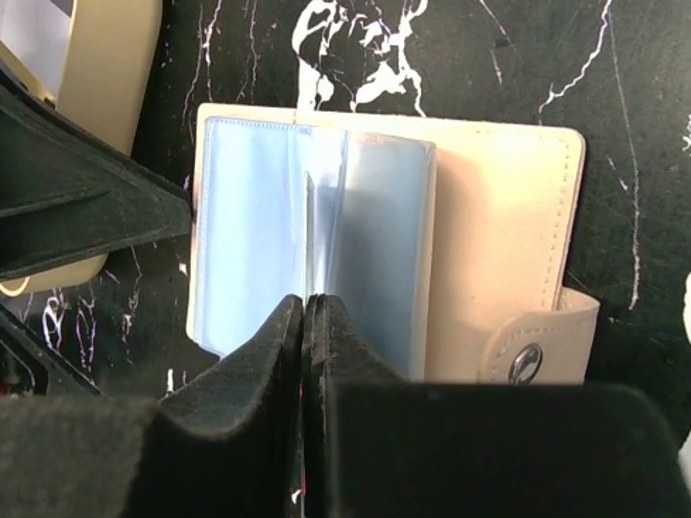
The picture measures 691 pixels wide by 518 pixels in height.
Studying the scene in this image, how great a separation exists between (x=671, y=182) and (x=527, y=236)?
0.117 feet

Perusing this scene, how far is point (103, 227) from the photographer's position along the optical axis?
21.1cm

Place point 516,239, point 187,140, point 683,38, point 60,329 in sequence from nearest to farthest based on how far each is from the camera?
point 683,38
point 516,239
point 187,140
point 60,329

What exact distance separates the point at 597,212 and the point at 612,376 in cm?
4.2

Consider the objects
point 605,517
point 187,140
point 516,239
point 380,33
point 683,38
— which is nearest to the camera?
point 605,517

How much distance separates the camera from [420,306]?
0.493 feet

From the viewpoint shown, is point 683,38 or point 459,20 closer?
point 683,38

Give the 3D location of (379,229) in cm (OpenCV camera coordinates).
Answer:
(0.9, -0.8, 15.6)

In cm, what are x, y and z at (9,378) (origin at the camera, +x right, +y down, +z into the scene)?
(-24.5, 8.8, 40.1)

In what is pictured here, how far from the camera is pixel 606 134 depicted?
0.137 metres

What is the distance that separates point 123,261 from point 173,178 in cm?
6.4

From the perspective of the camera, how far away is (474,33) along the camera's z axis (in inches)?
6.12

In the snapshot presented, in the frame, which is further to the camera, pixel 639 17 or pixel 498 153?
pixel 498 153

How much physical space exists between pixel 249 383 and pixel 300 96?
0.138 meters

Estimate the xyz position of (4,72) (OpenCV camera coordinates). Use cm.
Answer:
(-12.2, -6.7, 19.4)

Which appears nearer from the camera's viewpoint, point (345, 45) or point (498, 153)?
point (498, 153)

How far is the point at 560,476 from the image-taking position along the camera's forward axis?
0.031 m

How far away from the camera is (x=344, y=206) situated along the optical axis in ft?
0.547

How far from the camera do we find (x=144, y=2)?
0.228 m

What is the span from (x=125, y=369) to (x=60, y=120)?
151mm

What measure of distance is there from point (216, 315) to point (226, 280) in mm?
16

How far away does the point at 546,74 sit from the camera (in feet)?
0.473

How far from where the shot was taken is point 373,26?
0.176 m
